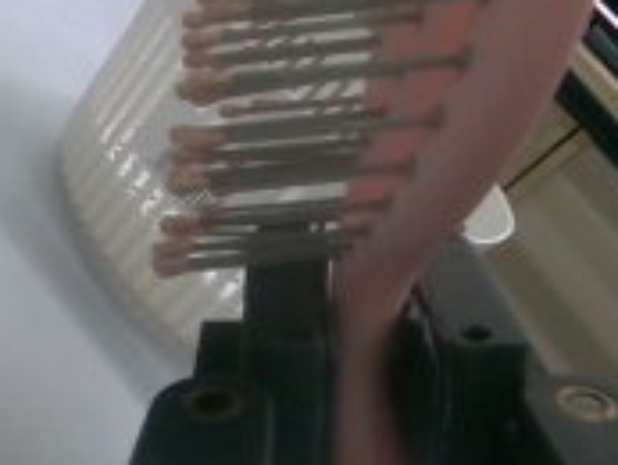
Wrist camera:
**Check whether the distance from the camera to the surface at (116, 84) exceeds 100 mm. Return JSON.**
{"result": true}

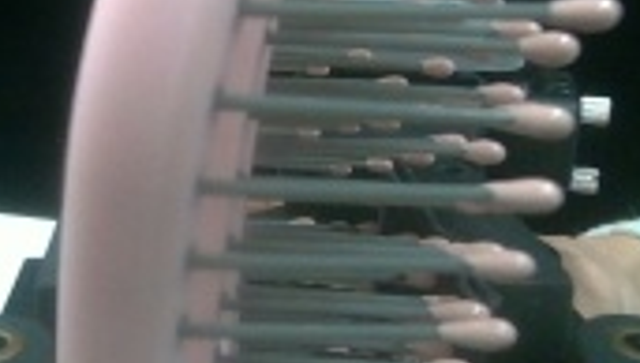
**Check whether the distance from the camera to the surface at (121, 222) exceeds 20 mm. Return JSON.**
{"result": true}

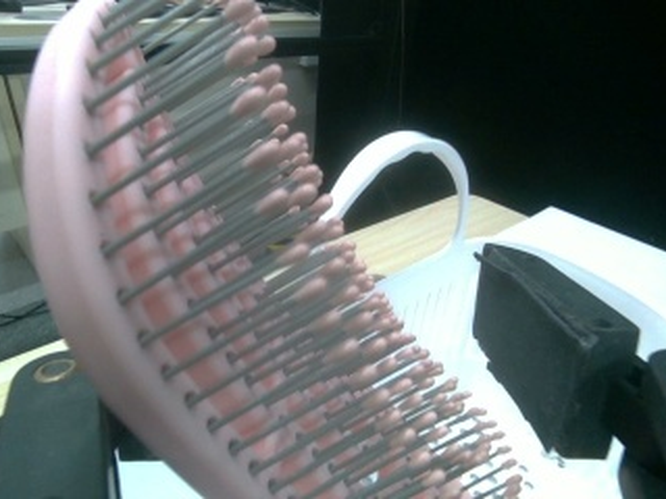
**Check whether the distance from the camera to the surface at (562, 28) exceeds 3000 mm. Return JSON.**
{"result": false}

